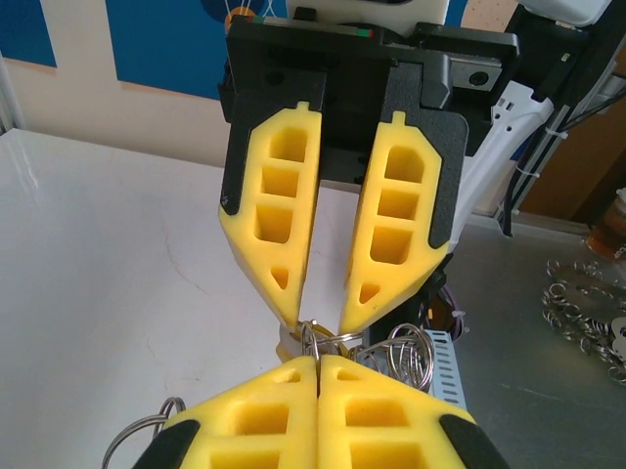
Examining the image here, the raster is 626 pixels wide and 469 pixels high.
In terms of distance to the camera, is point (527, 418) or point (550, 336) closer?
point (527, 418)

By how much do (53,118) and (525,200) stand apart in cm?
102.4

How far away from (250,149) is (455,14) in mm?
626

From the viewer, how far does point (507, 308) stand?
60.9 centimetres

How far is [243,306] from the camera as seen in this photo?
527mm

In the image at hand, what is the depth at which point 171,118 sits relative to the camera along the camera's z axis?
2.440 feet

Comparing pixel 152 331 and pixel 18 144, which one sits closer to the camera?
pixel 152 331

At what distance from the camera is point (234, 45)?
12.0cm

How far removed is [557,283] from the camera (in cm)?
65.5

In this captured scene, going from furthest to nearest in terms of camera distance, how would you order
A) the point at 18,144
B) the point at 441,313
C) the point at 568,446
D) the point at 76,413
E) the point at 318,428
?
the point at 18,144, the point at 441,313, the point at 568,446, the point at 76,413, the point at 318,428

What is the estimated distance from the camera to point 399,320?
51.8cm

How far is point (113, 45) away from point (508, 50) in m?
0.74

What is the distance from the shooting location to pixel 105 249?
562 mm

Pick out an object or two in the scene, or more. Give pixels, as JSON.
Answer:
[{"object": "keyring", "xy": [406, 354]}]

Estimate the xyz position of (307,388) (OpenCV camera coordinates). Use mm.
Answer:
(-1, 30, 74)

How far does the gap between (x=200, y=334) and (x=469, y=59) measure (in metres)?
0.45

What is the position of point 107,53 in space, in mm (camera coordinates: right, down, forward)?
(-367, -322, 677)

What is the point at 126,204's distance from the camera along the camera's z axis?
25.30 inches
